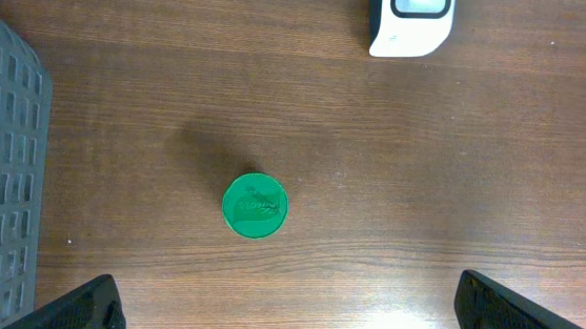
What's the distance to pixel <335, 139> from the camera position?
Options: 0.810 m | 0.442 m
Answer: 0.442 m
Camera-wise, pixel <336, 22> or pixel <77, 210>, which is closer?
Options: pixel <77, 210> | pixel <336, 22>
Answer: pixel <77, 210>
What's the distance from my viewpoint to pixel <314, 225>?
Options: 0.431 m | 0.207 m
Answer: 0.431 m
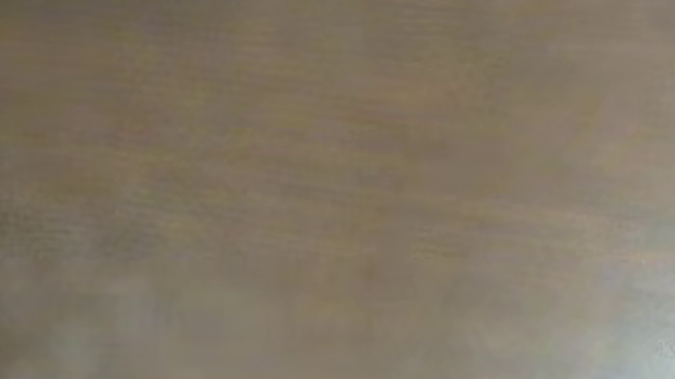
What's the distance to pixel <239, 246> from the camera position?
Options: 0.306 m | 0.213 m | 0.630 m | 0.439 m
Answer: 0.213 m
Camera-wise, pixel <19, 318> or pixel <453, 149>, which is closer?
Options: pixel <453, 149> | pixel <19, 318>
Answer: pixel <453, 149>
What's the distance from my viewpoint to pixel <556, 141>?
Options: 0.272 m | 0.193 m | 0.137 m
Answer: 0.193 m
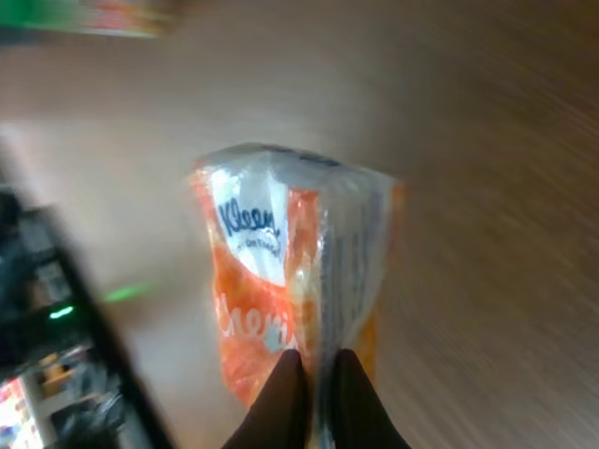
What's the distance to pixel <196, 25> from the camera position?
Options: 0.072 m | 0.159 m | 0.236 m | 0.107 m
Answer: 0.236 m
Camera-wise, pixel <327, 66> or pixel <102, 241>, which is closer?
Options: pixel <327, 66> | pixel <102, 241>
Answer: pixel <327, 66>
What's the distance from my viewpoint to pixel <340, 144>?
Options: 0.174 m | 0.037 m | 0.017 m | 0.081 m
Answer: 0.174 m
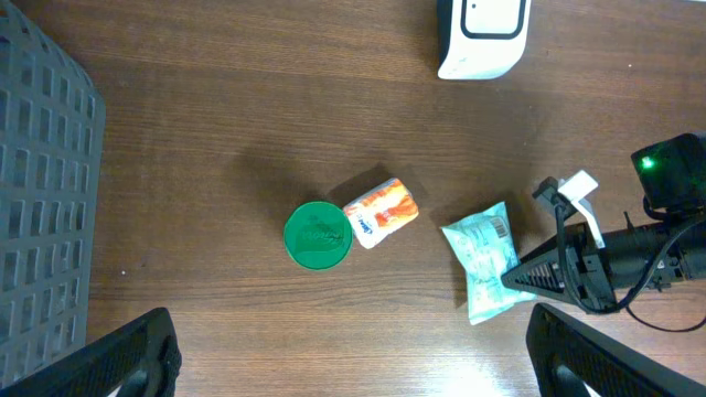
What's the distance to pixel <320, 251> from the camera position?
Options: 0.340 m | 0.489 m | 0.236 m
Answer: 0.340 m
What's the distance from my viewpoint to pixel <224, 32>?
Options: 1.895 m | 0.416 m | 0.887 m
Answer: 0.416 m
